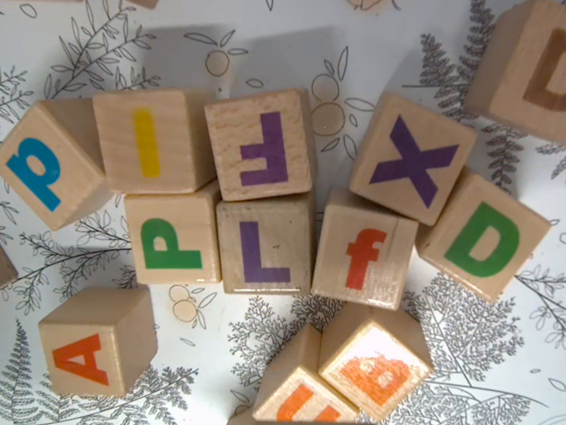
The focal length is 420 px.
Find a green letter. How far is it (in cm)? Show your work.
Location: (486, 218)
Edges: (463, 228), (508, 261)
Size in pixels = √((508 − 463)² + (261 − 228)²) = 56 px
True size ≈ 1.7 cm
Distance = focal length × true size ÷ size in pixels = 420 × 1.7 ÷ 56 = 12.8 cm
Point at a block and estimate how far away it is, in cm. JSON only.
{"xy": [557, 55], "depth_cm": 11.4}
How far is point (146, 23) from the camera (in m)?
0.147
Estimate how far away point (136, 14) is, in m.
0.147
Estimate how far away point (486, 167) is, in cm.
15.3
